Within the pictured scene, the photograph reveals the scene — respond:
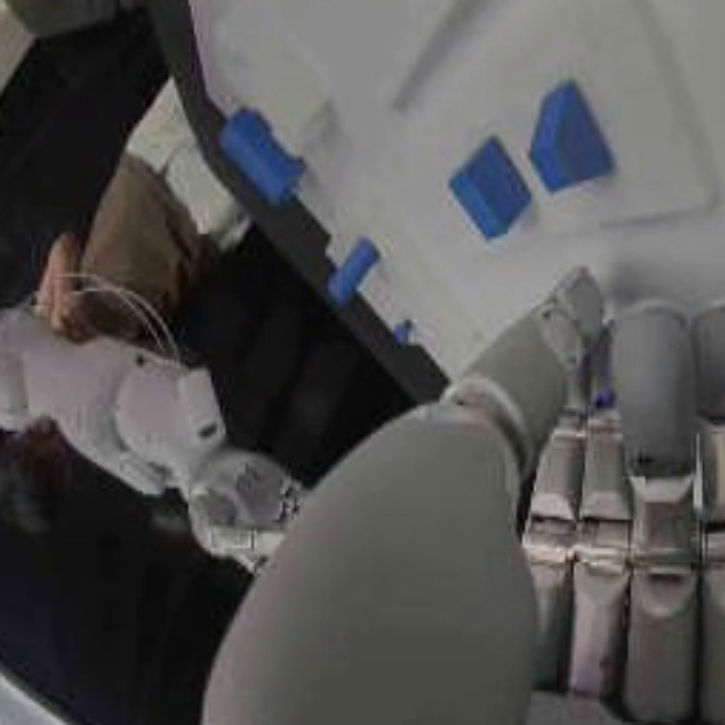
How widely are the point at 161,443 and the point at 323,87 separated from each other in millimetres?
294

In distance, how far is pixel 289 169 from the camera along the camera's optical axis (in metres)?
0.279

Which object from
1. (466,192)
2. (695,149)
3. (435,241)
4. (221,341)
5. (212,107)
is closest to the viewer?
(695,149)

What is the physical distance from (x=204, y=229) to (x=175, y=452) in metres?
0.746

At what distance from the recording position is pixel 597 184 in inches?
3.48

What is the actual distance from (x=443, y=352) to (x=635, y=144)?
258 millimetres

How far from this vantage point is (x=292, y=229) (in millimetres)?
545

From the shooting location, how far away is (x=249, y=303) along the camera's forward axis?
107.4 cm

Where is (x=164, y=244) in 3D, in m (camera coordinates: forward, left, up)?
(0.989, 0.526, 0.257)

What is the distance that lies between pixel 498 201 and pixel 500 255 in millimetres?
61

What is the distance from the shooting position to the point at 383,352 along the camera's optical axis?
0.651m

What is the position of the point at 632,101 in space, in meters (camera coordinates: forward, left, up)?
(0.066, -0.054, 0.050)

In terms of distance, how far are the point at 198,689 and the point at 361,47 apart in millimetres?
1703

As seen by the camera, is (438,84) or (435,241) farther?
(435,241)

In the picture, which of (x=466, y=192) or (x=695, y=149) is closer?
(x=695, y=149)

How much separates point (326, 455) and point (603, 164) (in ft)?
3.782

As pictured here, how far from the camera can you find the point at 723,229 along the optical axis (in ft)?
0.223

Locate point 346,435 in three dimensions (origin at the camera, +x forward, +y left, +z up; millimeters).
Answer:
(1173, 49, -171)

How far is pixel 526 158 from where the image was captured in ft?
0.345

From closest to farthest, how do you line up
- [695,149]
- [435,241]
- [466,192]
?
1. [695,149]
2. [466,192]
3. [435,241]

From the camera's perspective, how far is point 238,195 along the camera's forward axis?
0.651 metres

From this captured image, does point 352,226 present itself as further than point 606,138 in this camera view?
Yes

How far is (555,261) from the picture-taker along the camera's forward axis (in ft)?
0.448
